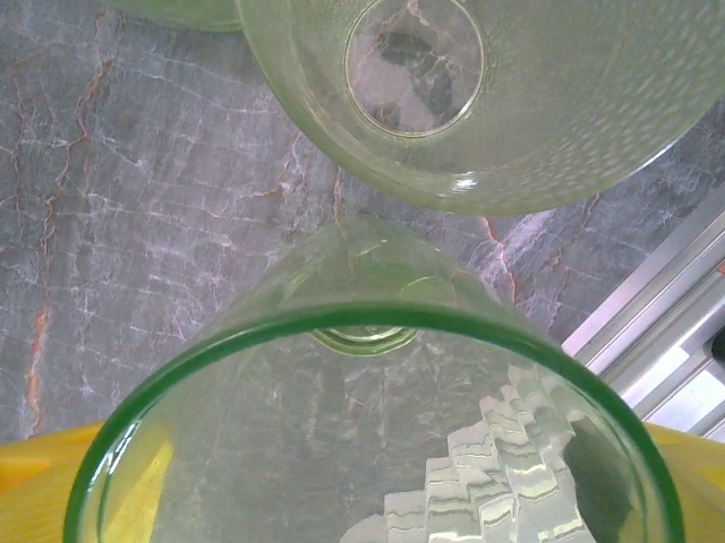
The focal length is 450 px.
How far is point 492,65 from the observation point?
16.8 centimetres

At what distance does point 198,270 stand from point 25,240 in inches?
2.94

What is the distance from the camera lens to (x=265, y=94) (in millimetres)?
172

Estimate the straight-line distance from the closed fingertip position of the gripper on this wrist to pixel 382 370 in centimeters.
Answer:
10.3

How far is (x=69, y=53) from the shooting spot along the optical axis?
168 millimetres

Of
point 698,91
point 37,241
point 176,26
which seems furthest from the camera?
point 37,241

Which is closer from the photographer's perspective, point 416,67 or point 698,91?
point 698,91

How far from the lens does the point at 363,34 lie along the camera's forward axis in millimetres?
165

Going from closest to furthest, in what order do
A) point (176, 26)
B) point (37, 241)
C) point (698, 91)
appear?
1. point (698, 91)
2. point (176, 26)
3. point (37, 241)

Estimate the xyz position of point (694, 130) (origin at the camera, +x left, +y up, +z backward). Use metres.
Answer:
(-0.134, 0.056, -0.175)

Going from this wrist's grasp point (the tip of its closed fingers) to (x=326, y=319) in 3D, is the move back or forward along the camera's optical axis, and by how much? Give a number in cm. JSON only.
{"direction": "back", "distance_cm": 4.2}

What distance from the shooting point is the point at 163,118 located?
0.572 ft

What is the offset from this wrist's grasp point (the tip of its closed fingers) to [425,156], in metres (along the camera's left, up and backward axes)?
(-0.026, 0.081, -0.082)

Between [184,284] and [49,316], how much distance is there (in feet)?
0.213

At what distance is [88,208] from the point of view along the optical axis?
0.185 m

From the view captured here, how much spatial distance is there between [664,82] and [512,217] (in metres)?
0.111

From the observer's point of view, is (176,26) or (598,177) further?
(176,26)

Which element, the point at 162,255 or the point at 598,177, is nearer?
the point at 598,177

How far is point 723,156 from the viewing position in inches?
6.98

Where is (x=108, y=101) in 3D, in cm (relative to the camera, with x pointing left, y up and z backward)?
(9.7, 6.7, -17.3)

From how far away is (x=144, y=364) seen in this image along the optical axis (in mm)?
204

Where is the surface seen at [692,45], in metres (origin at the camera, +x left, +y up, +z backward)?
(-0.054, 0.037, -0.071)

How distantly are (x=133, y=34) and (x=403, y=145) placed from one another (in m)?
0.111

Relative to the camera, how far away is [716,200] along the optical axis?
182 millimetres

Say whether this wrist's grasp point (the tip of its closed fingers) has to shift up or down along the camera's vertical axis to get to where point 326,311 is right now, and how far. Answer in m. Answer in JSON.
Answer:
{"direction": "up", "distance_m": 0.030}

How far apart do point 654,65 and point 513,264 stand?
0.387 ft

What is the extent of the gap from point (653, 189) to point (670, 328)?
0.213 ft
